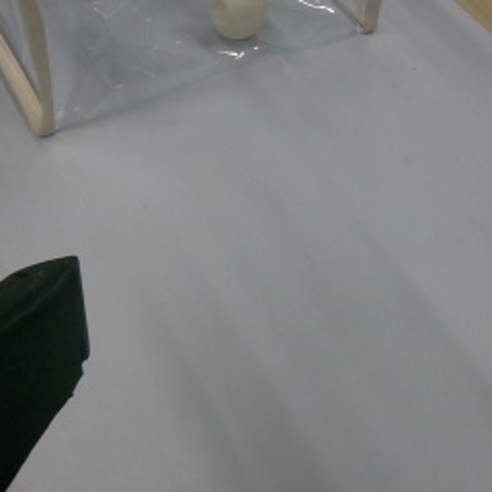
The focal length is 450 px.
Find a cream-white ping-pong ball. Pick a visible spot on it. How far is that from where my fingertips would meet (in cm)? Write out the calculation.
Where the fingertips would meet: at (299, 271), depth ≈ 11.2 cm
Cream-white ping-pong ball: at (240, 27), depth ≈ 31.6 cm
Forward = object depth - fingertip depth = 31.6 - 11.2 = 20.4 cm
Right of the fingertips ≈ -2.5 cm
Down from the fingertips ≈ -16.1 cm
Straight-line distance = √(forward² + right² + down²) = √(20.4² + (-2.5)² + (-16.1)²) = 26.1 cm
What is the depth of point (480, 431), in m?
0.204
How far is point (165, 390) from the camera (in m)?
0.199
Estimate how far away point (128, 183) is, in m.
0.247
